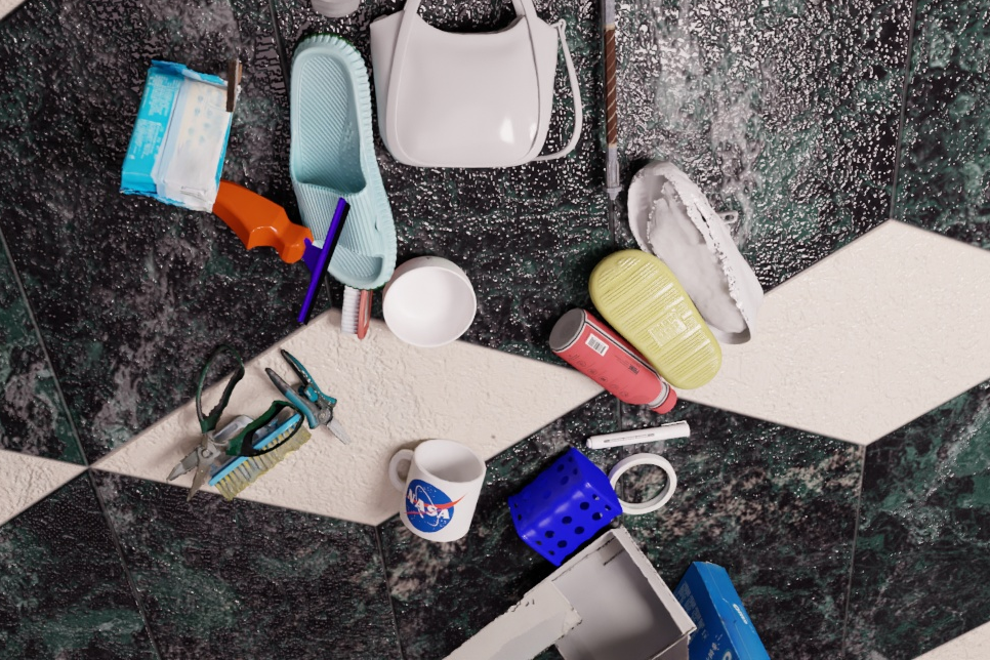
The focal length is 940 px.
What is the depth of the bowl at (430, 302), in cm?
106.9
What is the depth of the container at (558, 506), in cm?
120.8
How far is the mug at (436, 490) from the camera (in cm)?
117.8
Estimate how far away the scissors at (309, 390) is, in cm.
112.8
